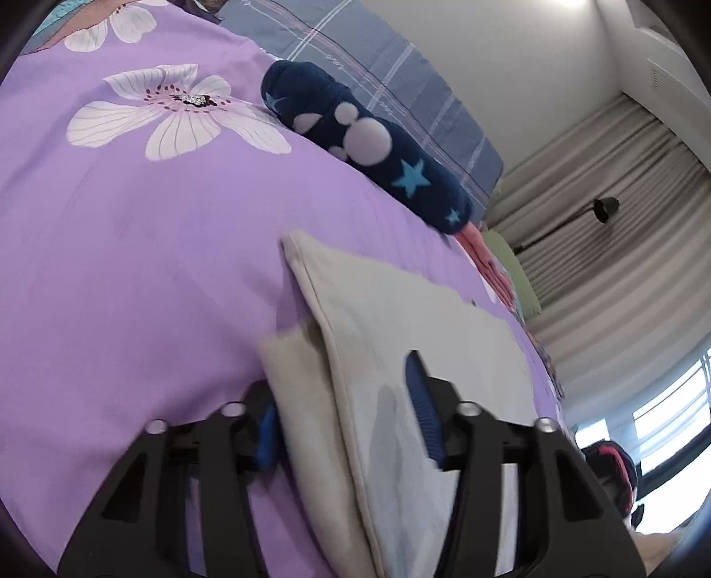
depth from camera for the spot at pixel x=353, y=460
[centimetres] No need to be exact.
9
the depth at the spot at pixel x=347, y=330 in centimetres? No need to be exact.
13
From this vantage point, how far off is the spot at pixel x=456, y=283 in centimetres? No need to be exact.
33
